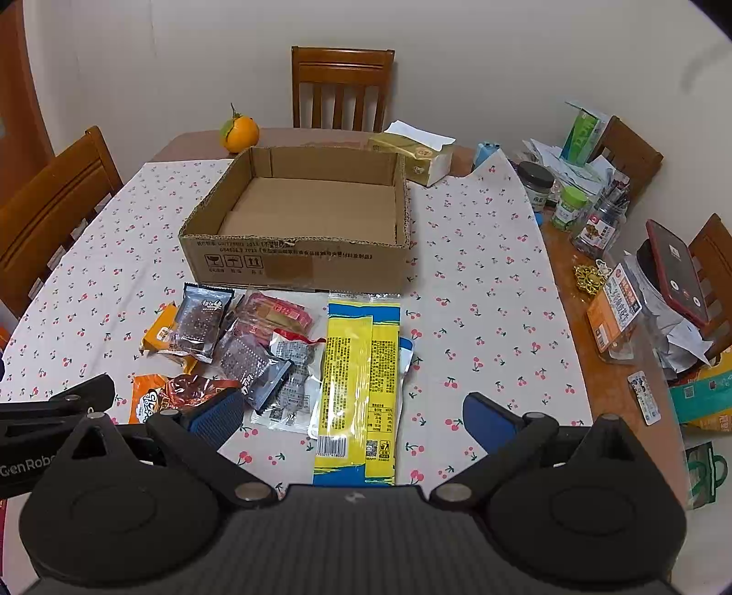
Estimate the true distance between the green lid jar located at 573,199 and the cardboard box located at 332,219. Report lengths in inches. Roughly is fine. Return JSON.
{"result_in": 16}
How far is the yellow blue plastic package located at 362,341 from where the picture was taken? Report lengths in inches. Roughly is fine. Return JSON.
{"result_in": 12}
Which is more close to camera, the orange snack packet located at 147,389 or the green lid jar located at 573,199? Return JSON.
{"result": "orange snack packet"}
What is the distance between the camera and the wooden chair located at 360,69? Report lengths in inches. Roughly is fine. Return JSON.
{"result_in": 40}
